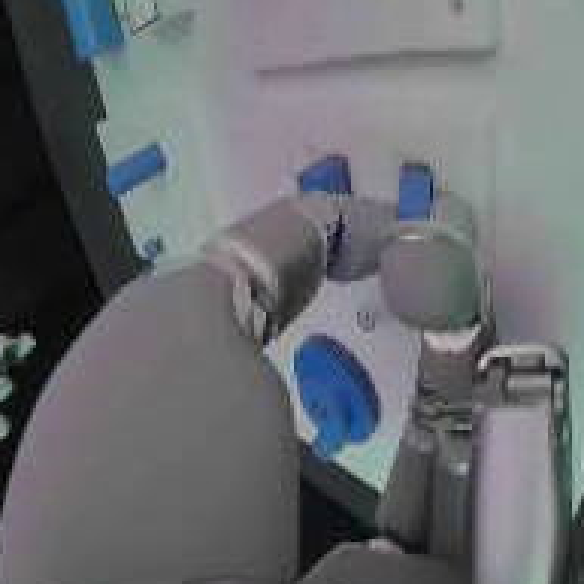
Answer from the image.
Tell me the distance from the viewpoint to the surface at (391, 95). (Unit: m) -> 0.132 m
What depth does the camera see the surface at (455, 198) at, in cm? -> 12.7 cm
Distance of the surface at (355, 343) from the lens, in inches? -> 8.3 in
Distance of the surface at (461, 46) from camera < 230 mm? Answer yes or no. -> Yes
